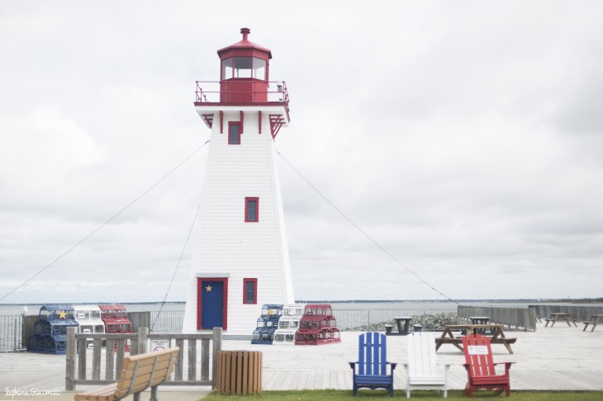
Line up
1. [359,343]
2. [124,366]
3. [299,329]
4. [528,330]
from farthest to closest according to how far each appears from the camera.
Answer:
[528,330] → [299,329] → [359,343] → [124,366]

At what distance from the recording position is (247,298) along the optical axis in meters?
27.1

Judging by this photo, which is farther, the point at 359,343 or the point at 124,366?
the point at 359,343

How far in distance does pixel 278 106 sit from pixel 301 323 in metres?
8.82

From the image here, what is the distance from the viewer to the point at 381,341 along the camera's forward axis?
12.0m

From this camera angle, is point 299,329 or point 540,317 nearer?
point 299,329

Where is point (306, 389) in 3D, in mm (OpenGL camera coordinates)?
(81, -3362, -12398)

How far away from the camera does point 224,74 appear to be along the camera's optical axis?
94.9 feet

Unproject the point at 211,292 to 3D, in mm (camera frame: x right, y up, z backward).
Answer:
(-3530, -3594, -27281)

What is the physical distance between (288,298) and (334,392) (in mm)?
15430

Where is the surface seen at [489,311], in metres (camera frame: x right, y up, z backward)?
(9.39, -5.55, -34.94)

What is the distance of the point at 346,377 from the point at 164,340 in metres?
3.79

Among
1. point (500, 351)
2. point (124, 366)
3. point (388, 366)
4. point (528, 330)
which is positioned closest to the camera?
point (124, 366)

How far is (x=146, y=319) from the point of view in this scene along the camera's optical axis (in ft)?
98.4

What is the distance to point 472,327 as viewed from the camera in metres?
19.1

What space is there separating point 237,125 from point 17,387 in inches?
677

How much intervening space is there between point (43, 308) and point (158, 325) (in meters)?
51.8

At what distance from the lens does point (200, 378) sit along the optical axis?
14.2 m

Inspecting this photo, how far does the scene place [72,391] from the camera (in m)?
12.5

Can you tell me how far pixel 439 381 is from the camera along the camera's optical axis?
38.4 ft

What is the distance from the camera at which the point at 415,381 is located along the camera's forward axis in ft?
38.5

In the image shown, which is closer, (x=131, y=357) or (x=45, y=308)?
(x=131, y=357)

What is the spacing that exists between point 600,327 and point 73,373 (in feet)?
95.2
